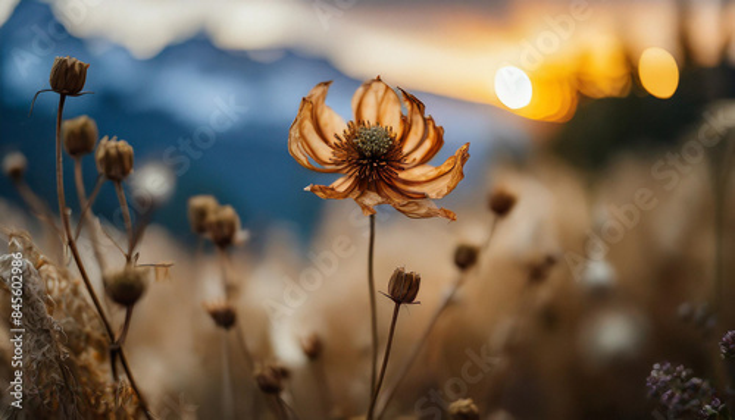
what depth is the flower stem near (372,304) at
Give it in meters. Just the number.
0.287
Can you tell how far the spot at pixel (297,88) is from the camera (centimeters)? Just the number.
33.8
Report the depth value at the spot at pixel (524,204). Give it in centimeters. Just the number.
34.0
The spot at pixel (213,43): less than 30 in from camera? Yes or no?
Yes.
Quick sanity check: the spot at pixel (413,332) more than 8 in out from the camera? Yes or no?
Yes.
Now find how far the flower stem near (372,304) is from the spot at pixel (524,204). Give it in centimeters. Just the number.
8.0
